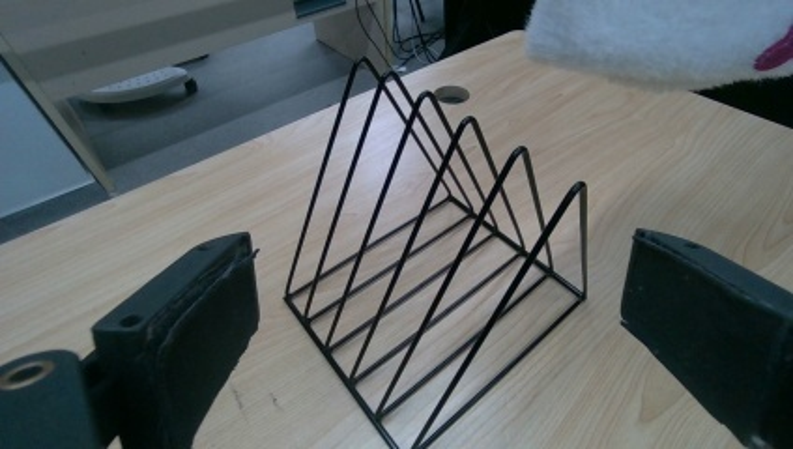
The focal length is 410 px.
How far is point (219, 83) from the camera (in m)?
1.743
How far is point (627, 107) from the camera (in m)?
0.527
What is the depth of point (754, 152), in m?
0.457
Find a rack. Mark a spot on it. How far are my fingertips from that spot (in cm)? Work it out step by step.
Where the fingertips would meet: pixel (431, 251), depth ≈ 11.4 cm
Rack: pixel (485, 298), depth ≈ 33.4 cm
Forward = object depth - fingertip depth = 33.4 - 11.4 = 22.0 cm
Right of the fingertips ≈ 6.3 cm
Down from the fingertips ≈ 5.3 cm
Straight-line distance = sqrt(forward^2 + right^2 + down^2) = sqrt(22.0^2 + 6.3^2 + 5.3^2) = 23.5 cm
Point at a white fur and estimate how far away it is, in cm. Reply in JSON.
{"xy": [663, 43], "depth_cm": 19.2}
